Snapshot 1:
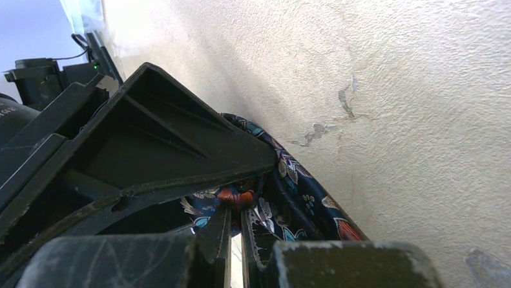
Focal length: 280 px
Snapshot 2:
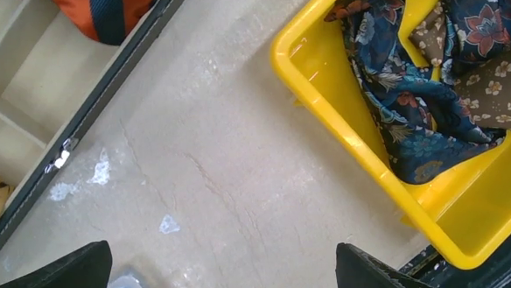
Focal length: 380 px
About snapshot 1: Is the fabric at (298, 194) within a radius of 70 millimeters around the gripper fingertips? Yes.
